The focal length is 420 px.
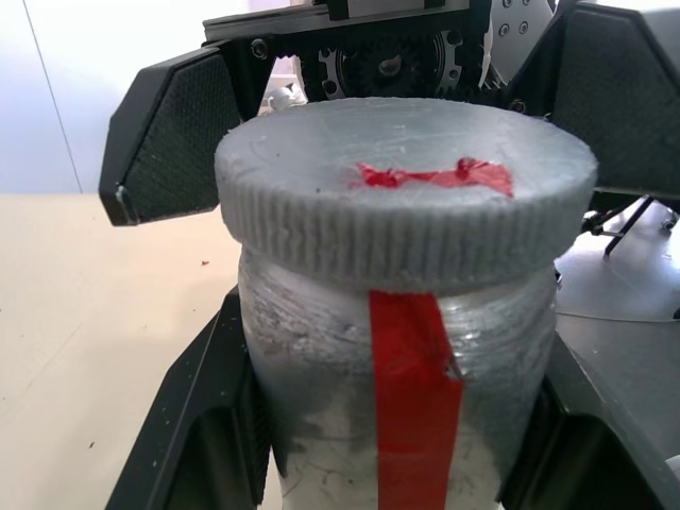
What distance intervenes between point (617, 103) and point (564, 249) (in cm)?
3.0

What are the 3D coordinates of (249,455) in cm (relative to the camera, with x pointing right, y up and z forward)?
(-1.4, -3.0, 6.3)

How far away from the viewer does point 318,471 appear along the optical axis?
0.06m

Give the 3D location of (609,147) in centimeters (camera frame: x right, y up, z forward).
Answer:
(4.5, 1.8, 7.0)

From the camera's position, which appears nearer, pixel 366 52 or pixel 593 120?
pixel 593 120

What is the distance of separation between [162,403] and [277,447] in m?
0.02

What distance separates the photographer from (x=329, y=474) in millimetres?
63

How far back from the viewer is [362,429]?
57 millimetres

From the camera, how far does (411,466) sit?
0.06m

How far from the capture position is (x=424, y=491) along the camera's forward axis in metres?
0.06

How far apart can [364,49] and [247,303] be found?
80 millimetres

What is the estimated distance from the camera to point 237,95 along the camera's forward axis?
9.5cm

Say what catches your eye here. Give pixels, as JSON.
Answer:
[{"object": "jar", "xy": [398, 415]}]

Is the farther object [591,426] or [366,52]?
[366,52]

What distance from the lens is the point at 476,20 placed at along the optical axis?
107 millimetres

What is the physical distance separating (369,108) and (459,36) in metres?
0.05

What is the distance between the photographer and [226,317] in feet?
0.24
